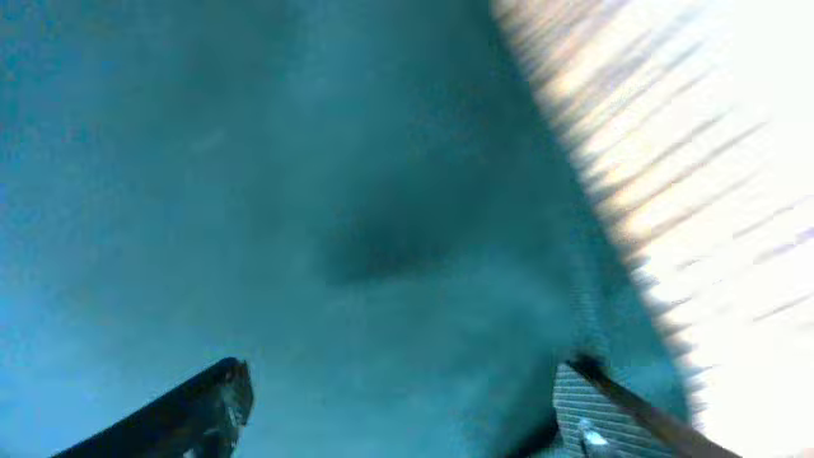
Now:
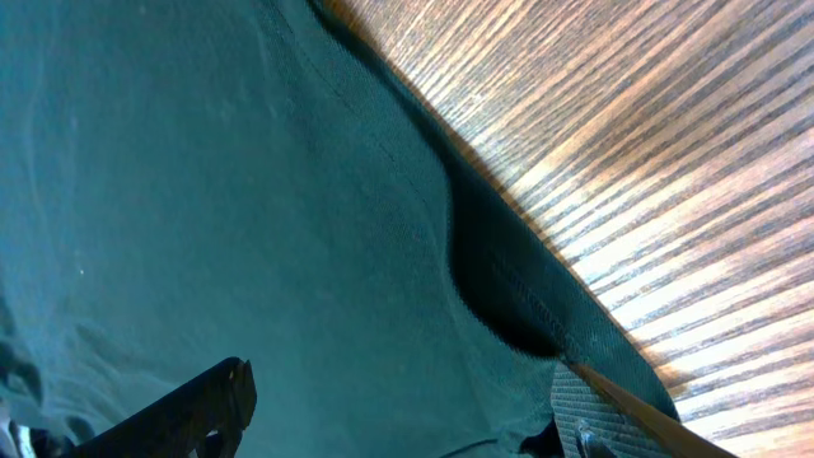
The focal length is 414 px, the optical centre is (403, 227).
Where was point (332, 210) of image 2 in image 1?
[223, 220]
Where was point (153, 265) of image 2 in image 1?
out of view
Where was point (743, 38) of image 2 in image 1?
out of view
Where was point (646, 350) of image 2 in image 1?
[676, 340]
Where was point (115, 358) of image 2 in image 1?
out of view
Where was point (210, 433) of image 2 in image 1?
on the gripper
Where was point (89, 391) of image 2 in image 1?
out of view
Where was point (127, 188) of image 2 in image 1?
out of view
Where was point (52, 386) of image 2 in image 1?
out of view
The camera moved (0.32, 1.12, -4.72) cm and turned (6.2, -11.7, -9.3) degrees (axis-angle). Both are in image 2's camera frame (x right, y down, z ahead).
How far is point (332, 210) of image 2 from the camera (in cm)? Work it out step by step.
Match in image 1: (223, 220)
Lens distortion: small
Corrected for the turn = (223, 220) rotated by (-6.2, 11.7, 9.3) degrees = (316, 243)
Parallax in y = 243 - 210 = 33 px
Pixels from centre = 243 - 227 = 16 px
Depth = (focal length × move down - pixels from centre × move ahead) / parallax = (414 × 1.12 - 16 × (-4.72)) / 33 = (463.68 - (-75.52)) / 33 = 539.2 / 33 = 16.3 cm
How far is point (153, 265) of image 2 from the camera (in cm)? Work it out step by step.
Match in image 1: out of view, so can't triangulate
Estimated depth ≈ 25.3 cm
